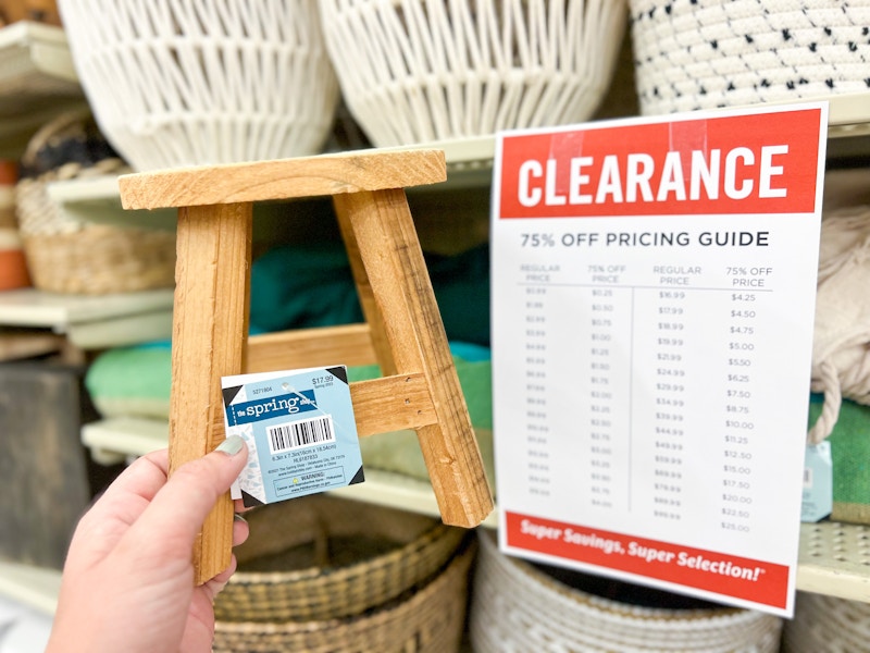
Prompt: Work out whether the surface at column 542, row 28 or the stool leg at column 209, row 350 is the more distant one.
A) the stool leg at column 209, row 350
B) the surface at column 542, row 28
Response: B) the surface at column 542, row 28

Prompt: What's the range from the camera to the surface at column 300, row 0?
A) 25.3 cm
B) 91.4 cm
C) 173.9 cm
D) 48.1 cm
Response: D) 48.1 cm

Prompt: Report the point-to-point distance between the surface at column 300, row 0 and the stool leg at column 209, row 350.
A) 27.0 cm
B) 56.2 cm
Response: A) 27.0 cm

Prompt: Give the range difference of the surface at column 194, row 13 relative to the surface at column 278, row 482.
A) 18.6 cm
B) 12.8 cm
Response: B) 12.8 cm

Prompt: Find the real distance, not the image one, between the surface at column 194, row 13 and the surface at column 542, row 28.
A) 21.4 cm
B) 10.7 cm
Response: A) 21.4 cm

